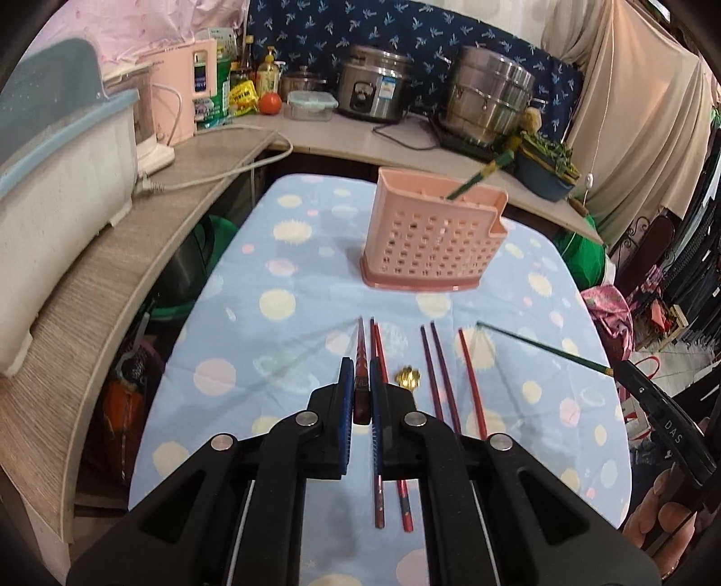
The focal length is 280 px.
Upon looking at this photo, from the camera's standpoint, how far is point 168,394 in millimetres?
228

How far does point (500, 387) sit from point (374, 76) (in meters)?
0.866

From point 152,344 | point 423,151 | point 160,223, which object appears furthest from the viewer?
point 423,151

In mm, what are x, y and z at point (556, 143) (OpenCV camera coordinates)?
(595, -454, 596)

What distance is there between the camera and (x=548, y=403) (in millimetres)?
291

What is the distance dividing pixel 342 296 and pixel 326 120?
0.649 m

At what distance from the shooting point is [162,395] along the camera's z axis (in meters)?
0.225

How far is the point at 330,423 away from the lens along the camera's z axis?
0.261 ft

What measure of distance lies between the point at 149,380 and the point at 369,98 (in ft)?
3.116

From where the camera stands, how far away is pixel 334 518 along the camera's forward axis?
188 millimetres

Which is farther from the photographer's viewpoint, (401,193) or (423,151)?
(423,151)

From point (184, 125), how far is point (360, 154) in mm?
428

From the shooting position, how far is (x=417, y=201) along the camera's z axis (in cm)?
27.5

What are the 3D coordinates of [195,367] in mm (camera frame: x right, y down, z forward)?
(-181, 82, 256)

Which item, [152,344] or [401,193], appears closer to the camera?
[401,193]

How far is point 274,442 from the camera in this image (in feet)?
0.217

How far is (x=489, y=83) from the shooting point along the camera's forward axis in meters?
0.569
